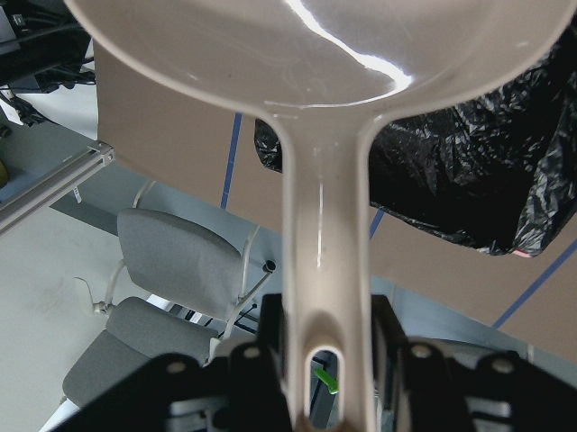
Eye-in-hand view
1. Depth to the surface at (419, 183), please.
I'd say 48.5 cm.
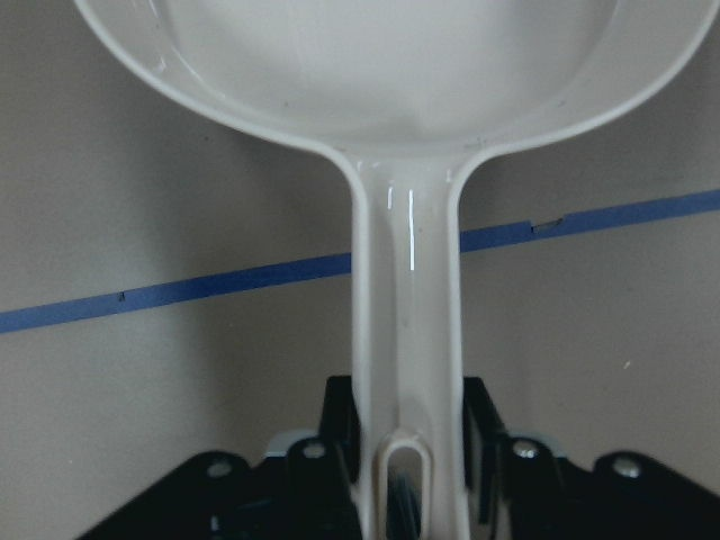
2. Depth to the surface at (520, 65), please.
I'd say 22.1 cm.
